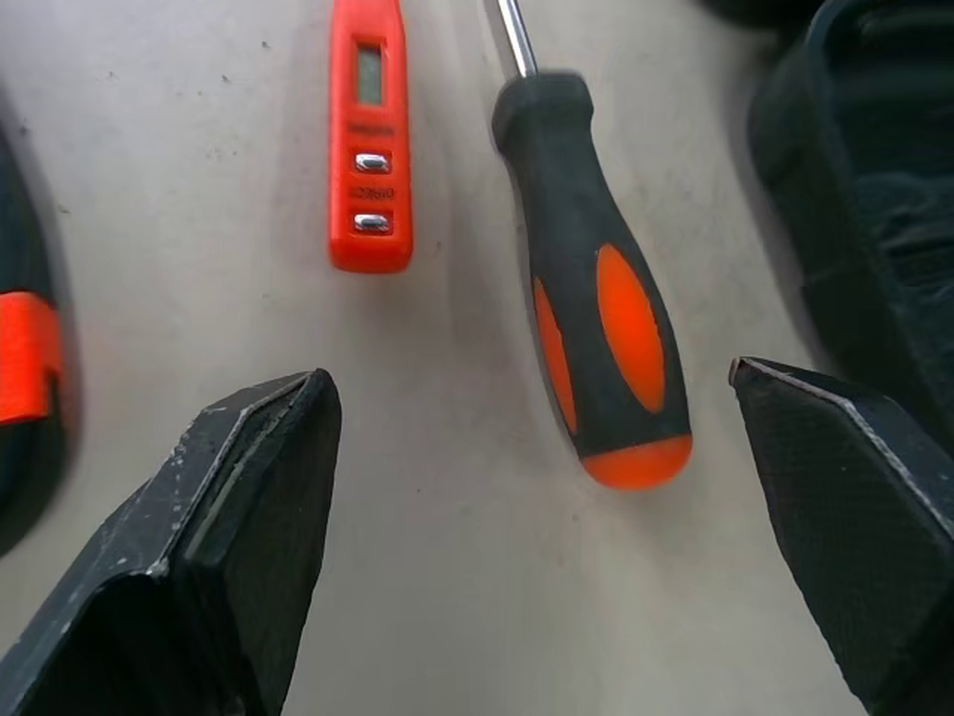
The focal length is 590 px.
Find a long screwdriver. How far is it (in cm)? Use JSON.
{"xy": [607, 339], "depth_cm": 12.4}
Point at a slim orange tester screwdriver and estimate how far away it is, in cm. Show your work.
Position in the image: (368, 178)
Edge pixels: (330, 136), (409, 136)
Span in the image = 409 − 330 = 79 px
True span ≈ 1.7 cm
Depth = focal length × true span / span in the image = 590 × 1.7 / 79 = 12.7 cm
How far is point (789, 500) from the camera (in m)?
0.082
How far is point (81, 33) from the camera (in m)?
0.133
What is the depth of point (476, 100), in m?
0.152
